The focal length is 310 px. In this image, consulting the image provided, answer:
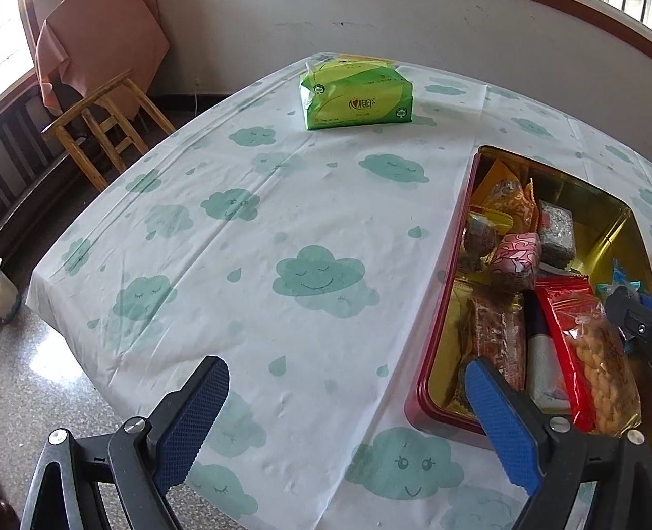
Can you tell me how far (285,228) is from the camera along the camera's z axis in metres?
0.263

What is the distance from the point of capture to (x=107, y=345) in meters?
0.206

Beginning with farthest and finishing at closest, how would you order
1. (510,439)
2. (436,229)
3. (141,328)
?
(436,229)
(141,328)
(510,439)

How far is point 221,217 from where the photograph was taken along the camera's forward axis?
28.0 cm

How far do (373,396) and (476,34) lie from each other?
124.4cm

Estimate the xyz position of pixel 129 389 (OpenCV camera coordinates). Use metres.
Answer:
(-0.147, 0.090, 0.184)

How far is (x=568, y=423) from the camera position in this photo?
0.190 feet

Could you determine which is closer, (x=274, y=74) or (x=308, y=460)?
(x=308, y=460)

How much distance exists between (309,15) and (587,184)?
141.7 centimetres

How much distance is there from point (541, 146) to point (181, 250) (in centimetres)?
45.5

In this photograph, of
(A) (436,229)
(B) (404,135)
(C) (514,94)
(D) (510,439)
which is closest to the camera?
(D) (510,439)

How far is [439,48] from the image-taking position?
0.938 metres

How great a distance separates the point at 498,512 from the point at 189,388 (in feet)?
0.592

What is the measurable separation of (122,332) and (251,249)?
13.2 cm

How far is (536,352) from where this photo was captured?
6.29 inches

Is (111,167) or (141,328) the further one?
(111,167)

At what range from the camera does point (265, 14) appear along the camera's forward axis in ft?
3.811

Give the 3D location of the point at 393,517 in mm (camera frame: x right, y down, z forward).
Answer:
(35, 140, 128)

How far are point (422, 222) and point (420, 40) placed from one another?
1.133 metres

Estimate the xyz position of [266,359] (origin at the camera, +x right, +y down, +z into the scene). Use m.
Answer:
(-0.039, 0.061, 0.194)

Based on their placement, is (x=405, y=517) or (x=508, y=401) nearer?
(x=508, y=401)

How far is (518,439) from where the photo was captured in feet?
0.207

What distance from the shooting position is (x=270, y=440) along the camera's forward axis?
0.533ft
